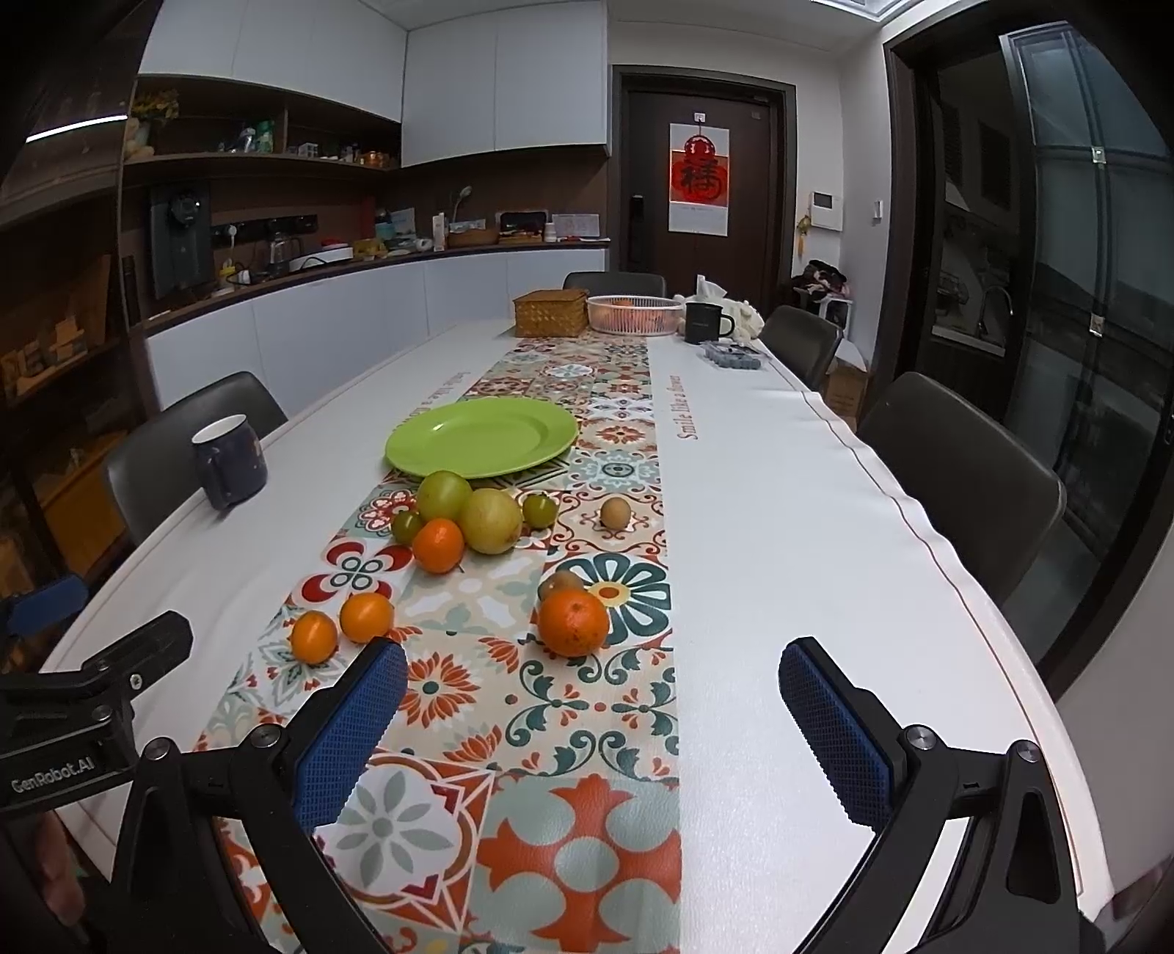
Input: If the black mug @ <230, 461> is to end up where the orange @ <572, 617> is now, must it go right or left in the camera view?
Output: Right.
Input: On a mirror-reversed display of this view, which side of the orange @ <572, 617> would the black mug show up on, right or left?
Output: Right.
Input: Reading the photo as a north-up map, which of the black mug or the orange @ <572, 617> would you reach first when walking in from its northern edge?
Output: The black mug.
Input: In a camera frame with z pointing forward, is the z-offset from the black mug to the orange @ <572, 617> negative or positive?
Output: Negative.
